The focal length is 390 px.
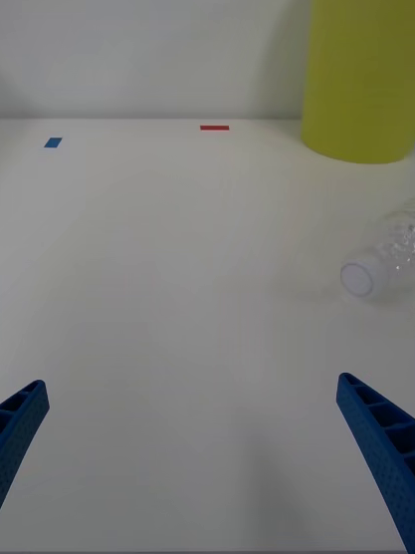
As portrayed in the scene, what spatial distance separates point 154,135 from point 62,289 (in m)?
0.346

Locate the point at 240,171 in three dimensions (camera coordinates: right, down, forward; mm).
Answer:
(42, -136, 506)

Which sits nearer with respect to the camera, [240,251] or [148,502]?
[148,502]

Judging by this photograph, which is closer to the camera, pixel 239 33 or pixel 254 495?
pixel 254 495

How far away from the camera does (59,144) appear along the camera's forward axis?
0.565 m

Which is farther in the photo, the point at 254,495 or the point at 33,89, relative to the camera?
the point at 33,89

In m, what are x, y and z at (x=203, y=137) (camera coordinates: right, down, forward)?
(-0.006, -0.212, 0.592)

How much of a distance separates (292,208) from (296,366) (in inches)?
8.47

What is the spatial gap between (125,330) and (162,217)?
161mm

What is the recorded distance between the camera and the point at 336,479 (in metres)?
0.225

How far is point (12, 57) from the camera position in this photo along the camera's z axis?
587mm

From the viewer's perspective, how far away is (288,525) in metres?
0.207

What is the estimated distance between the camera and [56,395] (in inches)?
10.36

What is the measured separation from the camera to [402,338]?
0.992ft

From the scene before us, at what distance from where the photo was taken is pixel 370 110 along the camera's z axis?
1.578 feet

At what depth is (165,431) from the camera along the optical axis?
0.245 metres

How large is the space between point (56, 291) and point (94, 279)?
0.034 metres
